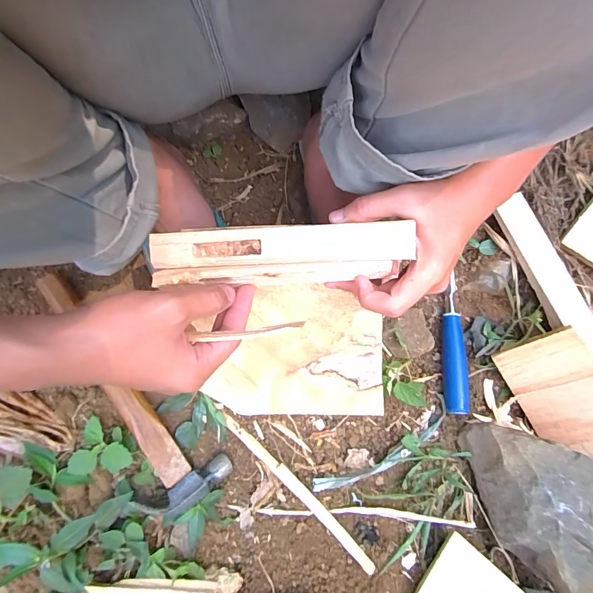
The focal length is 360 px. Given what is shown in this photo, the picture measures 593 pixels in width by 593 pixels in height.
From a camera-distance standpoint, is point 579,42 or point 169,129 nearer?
point 579,42

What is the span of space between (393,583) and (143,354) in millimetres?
311

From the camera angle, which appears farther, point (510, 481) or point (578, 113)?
point (510, 481)

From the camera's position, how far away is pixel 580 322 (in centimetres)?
40.6

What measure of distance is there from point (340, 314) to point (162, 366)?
0.187 meters

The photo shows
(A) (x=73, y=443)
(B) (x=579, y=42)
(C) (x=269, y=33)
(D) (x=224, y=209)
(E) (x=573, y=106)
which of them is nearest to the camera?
(B) (x=579, y=42)

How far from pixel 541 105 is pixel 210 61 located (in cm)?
25.7

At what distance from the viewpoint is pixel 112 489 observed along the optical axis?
37.5cm

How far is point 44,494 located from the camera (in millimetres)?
355

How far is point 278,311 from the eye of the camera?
0.372 metres

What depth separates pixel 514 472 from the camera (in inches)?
12.91

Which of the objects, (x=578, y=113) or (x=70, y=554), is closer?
(x=578, y=113)

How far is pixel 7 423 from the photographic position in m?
0.354

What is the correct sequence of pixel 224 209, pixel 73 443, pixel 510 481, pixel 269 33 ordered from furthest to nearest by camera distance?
pixel 224 209, pixel 73 443, pixel 510 481, pixel 269 33

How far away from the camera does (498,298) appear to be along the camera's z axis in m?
0.426

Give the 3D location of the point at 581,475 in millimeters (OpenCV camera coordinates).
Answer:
(253, 159, 322)

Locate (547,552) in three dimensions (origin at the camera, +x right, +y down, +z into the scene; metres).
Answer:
(0.217, 0.222, 0.313)

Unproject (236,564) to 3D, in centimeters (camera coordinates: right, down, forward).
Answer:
(-5.8, 26.0, 35.2)

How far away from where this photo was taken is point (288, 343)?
0.377 metres

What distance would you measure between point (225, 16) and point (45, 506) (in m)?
0.482

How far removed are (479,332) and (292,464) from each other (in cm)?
25.8

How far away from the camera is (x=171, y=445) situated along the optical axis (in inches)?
14.58

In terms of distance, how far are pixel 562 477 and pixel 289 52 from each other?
1.375ft
